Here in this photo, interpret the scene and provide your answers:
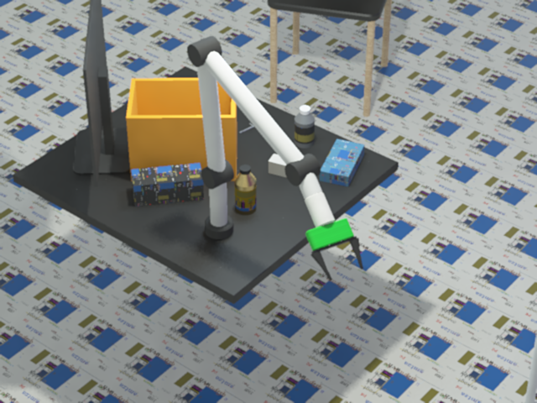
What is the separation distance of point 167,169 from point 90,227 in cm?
106.3

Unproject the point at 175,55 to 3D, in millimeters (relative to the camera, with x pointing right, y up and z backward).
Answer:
(-391, 614, -5611)

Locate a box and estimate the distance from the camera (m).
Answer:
(341,162), 3.811 m

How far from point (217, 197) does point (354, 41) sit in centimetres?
233.4

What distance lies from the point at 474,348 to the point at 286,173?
50.26 inches

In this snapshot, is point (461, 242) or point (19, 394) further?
point (461, 242)

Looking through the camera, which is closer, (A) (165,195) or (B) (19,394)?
(A) (165,195)

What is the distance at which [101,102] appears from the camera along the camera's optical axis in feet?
12.37

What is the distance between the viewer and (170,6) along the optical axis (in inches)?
233.80

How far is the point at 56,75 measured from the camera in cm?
549.3

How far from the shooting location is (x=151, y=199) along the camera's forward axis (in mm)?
3703

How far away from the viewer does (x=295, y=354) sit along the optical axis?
4.21 metres

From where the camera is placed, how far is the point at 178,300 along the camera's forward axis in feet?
14.46

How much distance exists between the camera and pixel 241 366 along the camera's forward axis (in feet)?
13.68

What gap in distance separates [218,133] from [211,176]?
125 millimetres

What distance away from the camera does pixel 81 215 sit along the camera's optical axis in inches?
145.57

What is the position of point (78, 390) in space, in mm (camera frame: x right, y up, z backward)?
(-584, -581, -4086)

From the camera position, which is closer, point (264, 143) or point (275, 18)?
point (264, 143)
